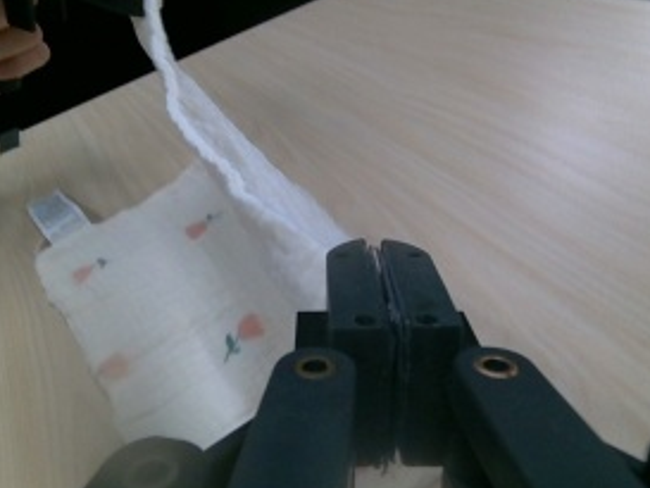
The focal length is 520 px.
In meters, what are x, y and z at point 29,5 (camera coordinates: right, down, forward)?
(-0.172, -0.139, 0.303)

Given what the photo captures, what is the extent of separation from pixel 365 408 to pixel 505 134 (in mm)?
305

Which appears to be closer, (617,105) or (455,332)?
(455,332)

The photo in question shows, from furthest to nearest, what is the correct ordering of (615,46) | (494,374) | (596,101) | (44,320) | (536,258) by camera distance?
(615,46), (596,101), (44,320), (536,258), (494,374)

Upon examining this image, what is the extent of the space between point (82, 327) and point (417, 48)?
0.362m

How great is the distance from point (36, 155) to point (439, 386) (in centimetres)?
51.3

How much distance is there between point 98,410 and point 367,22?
0.454 m

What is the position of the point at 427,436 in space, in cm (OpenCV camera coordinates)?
(1.6, 2.9, 7.8)

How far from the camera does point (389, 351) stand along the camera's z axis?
0.254 feet

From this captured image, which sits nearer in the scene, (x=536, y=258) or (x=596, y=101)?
(x=536, y=258)

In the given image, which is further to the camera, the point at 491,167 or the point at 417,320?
the point at 491,167

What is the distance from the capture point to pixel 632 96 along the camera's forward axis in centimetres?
34.5

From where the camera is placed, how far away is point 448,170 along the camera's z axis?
328 mm

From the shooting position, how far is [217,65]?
0.550 meters

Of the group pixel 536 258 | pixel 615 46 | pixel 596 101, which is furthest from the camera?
pixel 615 46

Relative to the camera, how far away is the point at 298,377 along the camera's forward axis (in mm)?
66

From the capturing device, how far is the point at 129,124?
1.610 feet

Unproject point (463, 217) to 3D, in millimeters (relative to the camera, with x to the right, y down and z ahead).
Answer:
(79, -15, 294)

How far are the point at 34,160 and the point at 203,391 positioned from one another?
0.350 m

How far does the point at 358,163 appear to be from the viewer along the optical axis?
1.166 feet

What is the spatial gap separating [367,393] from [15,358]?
0.919 feet

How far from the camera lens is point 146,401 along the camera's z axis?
24.7 centimetres

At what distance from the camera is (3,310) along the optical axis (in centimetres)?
32.4
